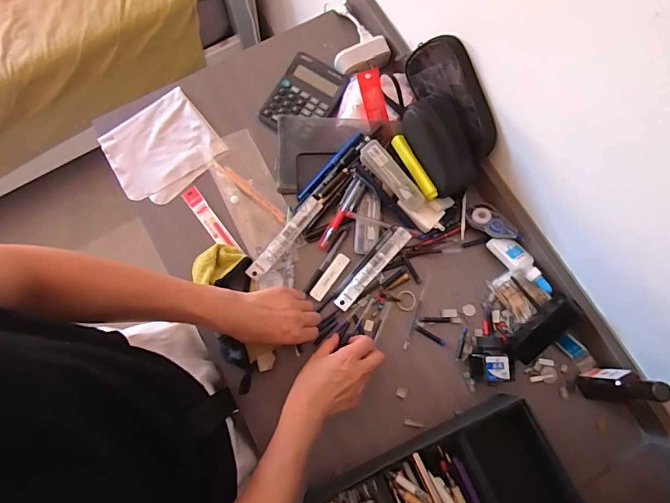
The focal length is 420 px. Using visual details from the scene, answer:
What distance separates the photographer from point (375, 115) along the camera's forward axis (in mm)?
645

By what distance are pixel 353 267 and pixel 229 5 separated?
0.980 metres

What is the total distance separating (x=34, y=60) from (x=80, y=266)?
931mm

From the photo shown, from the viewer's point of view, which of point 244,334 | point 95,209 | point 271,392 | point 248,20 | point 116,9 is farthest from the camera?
point 95,209

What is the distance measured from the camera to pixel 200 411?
436 millimetres

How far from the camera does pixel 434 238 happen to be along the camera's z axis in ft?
2.150

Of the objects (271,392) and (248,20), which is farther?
(248,20)

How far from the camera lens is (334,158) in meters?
0.648

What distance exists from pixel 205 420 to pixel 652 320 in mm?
550

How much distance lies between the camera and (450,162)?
0.603 meters

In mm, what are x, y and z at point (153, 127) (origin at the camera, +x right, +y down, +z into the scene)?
(-294, -201, 689)

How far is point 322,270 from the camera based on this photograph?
0.640 meters

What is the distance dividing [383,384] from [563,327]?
26.2 cm

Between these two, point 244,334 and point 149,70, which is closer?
point 244,334

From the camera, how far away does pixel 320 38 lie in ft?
2.427

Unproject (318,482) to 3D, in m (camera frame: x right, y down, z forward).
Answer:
(-0.022, 0.308, 0.570)

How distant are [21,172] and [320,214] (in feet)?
3.783

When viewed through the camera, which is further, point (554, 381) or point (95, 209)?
point (95, 209)

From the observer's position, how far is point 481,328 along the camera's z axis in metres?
0.630

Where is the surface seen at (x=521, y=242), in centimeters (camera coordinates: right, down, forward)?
(28.0, -1.4, 63.6)

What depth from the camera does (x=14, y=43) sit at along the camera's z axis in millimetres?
1056

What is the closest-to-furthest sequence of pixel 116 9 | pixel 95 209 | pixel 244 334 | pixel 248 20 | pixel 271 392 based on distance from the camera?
pixel 244 334 < pixel 271 392 < pixel 116 9 < pixel 248 20 < pixel 95 209

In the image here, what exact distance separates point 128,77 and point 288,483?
4.050 feet
